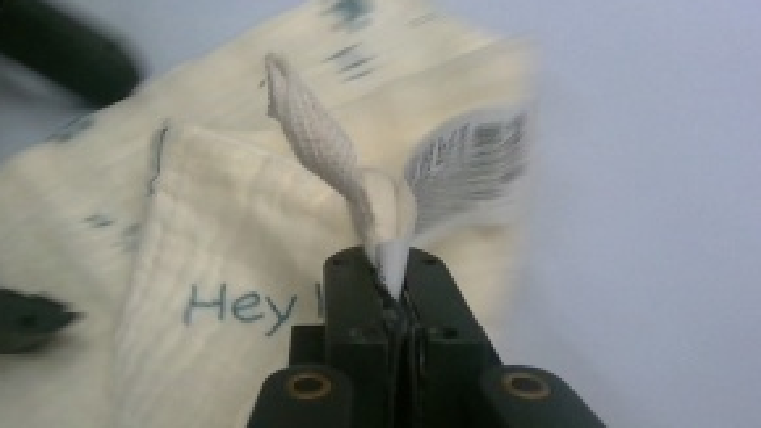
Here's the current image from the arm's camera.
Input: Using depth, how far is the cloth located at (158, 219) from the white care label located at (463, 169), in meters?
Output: ~0.083 m
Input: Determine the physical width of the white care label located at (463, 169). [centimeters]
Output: ~2.6 cm
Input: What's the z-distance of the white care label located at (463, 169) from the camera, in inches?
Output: ~5.9 in
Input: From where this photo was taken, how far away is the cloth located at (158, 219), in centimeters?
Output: ~15.6 cm
